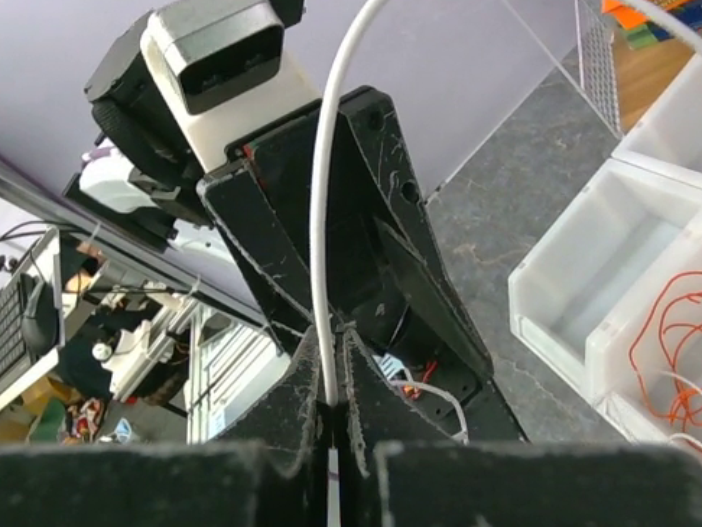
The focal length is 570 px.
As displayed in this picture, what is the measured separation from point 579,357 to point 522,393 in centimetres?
9.0

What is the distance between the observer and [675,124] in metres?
0.50

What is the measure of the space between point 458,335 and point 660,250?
37.1cm

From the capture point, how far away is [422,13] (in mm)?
770

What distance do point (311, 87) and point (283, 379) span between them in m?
0.16

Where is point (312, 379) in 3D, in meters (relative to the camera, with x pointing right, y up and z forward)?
(-0.007, -0.021, 0.104)

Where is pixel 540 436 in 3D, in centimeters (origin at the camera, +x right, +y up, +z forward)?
(17.2, -15.7, 51.2)

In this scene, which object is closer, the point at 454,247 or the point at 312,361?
the point at 312,361

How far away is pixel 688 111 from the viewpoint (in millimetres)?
500

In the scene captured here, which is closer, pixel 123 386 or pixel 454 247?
pixel 454 247

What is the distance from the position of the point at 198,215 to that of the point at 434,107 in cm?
57.6

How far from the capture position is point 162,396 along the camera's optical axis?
160.0 centimetres

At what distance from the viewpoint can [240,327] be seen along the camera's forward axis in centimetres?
111.3

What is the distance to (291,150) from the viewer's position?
0.739 feet

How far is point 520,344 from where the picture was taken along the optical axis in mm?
581

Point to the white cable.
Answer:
[319, 285]

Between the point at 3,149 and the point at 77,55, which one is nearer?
the point at 77,55

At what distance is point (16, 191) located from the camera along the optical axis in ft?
2.59
